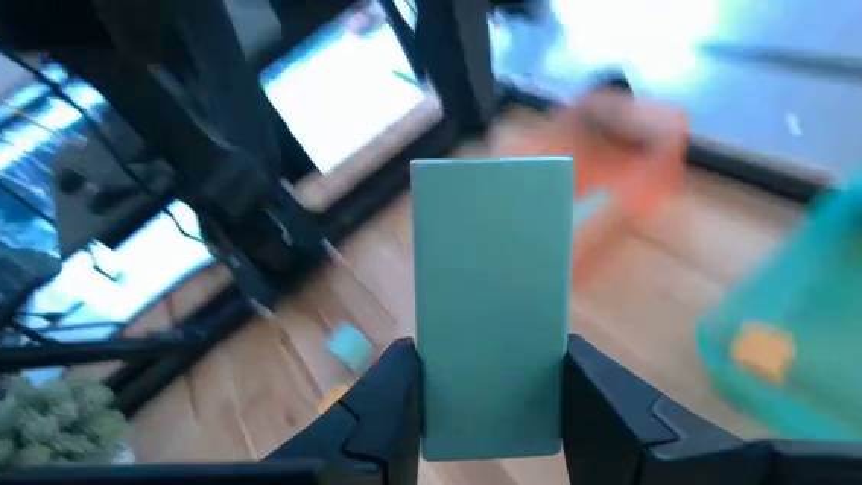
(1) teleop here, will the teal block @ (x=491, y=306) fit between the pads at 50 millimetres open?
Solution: Yep.
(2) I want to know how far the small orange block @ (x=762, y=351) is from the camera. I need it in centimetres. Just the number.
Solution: 32.2
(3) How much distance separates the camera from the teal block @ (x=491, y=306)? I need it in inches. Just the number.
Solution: 3.8
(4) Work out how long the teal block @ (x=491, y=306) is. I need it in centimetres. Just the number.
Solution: 6.1
